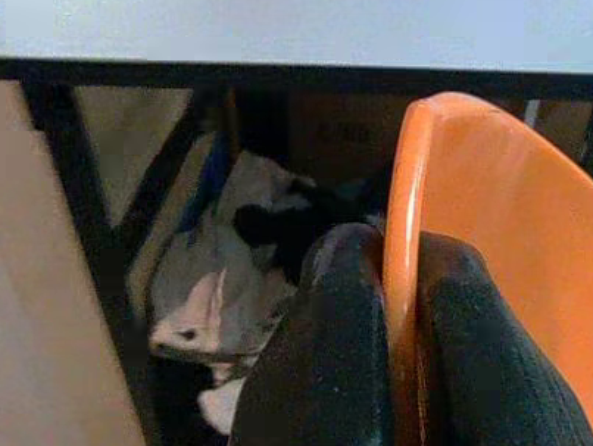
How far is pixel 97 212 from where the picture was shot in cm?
51.6

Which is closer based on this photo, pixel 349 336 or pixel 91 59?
pixel 349 336

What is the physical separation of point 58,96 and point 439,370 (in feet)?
1.39

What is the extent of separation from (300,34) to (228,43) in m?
0.05

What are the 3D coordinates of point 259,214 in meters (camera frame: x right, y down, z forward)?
(-0.052, -0.013, 0.871)

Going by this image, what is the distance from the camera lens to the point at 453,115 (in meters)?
0.11

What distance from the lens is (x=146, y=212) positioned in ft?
2.05

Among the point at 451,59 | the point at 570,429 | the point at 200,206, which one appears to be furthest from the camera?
the point at 200,206

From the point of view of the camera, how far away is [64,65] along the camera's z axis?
379 mm

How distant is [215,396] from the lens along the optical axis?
718 millimetres

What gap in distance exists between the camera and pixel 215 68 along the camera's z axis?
0.36 m

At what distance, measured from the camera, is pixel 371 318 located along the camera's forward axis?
0.226 feet

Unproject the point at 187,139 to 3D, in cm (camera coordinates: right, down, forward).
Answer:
(-13.1, -10.2, 73.4)

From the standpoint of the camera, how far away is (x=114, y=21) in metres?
0.41

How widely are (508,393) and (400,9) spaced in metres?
0.39

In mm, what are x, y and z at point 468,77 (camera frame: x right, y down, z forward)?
(100, -85, 341)

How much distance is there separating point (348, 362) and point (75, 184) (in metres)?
0.46

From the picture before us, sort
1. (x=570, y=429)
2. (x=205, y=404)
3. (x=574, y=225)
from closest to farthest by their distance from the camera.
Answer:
1. (x=570, y=429)
2. (x=574, y=225)
3. (x=205, y=404)

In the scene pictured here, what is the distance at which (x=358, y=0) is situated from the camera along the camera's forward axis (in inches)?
16.60

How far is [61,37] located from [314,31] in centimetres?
16.5

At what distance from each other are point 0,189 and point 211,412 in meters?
0.34

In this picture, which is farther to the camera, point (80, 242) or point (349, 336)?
point (80, 242)

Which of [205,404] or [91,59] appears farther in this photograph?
[205,404]
